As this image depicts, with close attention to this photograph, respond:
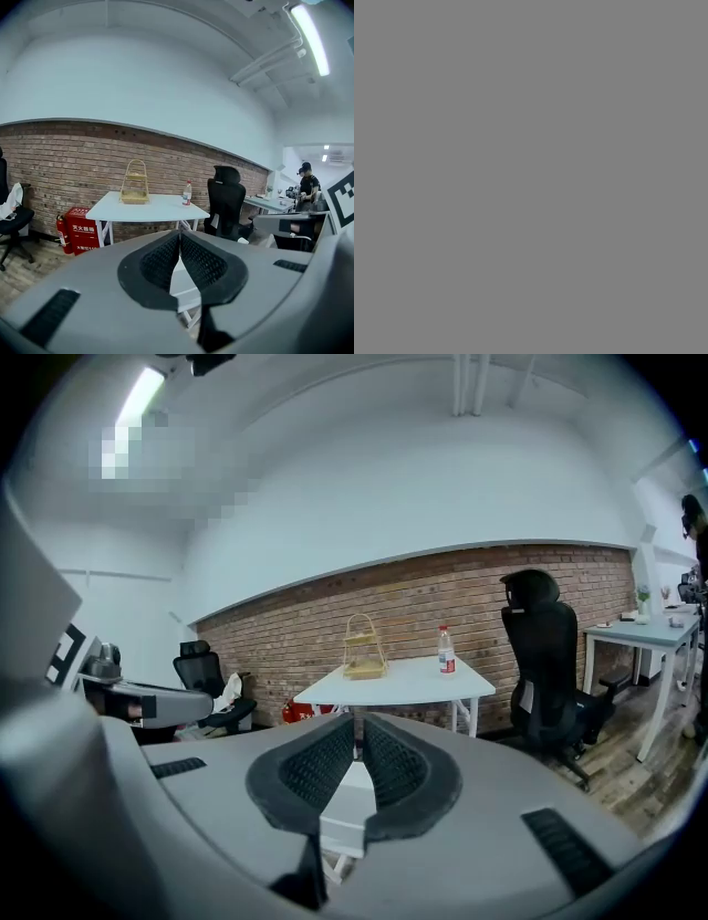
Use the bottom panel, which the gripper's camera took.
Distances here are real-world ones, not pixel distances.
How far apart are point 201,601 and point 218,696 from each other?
118.1cm

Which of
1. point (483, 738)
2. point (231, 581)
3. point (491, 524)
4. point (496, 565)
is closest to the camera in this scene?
point (491, 524)

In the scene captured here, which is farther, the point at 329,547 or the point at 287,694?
the point at 287,694

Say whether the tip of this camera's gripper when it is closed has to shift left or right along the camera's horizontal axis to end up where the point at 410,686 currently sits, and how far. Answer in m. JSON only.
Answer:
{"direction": "right", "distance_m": 0.236}

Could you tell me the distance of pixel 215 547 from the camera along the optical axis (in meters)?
1.51

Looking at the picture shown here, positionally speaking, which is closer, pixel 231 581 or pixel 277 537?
pixel 277 537

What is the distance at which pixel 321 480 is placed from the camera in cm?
106.0

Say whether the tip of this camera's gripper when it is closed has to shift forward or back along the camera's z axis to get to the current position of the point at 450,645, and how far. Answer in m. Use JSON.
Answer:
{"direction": "forward", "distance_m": 0.513}

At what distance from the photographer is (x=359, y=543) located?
1.02m

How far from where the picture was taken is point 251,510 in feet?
4.25

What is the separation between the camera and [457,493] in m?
0.80

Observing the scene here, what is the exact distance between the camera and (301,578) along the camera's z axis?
1173 mm

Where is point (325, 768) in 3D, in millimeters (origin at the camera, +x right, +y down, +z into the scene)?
(-16, 72, 74)

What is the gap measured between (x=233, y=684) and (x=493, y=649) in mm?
2294

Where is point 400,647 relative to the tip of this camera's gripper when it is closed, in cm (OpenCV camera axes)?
(31.4, 4.9, 102.2)

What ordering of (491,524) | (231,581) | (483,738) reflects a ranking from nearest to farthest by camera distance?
(491,524) → (483,738) → (231,581)

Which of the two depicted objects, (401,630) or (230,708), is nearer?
(401,630)

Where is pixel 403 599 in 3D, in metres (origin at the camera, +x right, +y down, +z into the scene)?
(0.325, -0.222, 1.100)

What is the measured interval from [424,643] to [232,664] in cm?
201.9

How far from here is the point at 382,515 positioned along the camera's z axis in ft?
3.15

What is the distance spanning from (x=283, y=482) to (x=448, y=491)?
1.39m

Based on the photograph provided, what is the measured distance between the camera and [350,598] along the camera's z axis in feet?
3.98

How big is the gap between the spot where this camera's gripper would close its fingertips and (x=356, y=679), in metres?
0.77

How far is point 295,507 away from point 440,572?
124.9cm

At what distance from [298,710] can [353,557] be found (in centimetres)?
119.5

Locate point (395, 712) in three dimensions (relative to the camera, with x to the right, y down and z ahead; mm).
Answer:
(300, 598, 1164)

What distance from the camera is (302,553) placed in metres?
1.16
